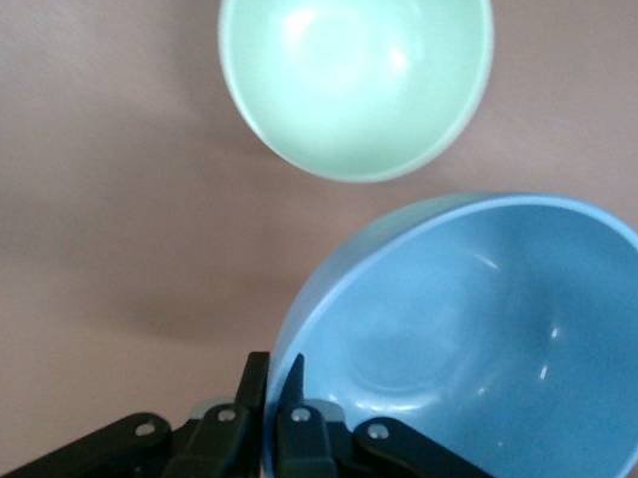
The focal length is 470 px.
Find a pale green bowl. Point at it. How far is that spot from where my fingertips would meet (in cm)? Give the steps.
Where the fingertips would meet: pixel (274, 397), depth ~ 16.4 cm
Pale green bowl: pixel (355, 30), depth ~ 26.6 cm
Forward = object depth - fingertip depth = 26.6 - 16.4 = 10.2 cm
Right of the fingertips ~ 3.9 cm
Down from the fingertips ~ -17.1 cm
Distance = sqrt(forward**2 + right**2 + down**2) = sqrt(10.2**2 + 3.9**2 + (-17.1)**2) = 20.3 cm
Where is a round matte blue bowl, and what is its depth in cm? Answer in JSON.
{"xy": [505, 323], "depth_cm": 18.6}
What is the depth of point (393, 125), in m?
0.27
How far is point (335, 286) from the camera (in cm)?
11.9
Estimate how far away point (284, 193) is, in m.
0.29
